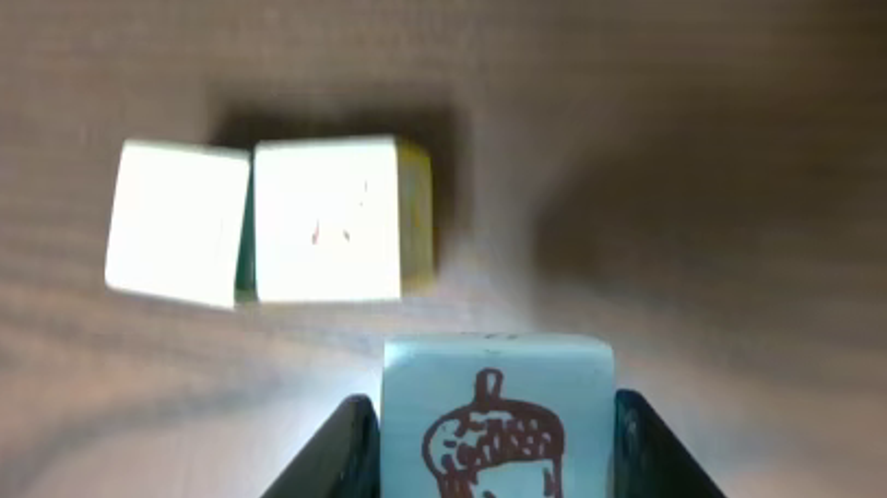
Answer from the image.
To slide the small cream-white wooden ladybird cube at <341, 188> until it touches the block at <497, 398>, which way, right or left, must the small cream-white wooden ladybird cube at <341, 188> be pushed as seen in the image?
Answer: right
Suppose the small cream-white wooden ladybird cube at <341, 188> and the block at <497, 398> were aligned directly in front of the lens, one behind the other. Which would be hidden, the block at <497, 398> or the small cream-white wooden ladybird cube at <341, 188>?
Answer: the small cream-white wooden ladybird cube
In a horizontally flipped copy of this photo, which side of the small cream-white wooden ladybird cube at <341, 188> would the block at <497, 398> be on: right or left?
Answer: left
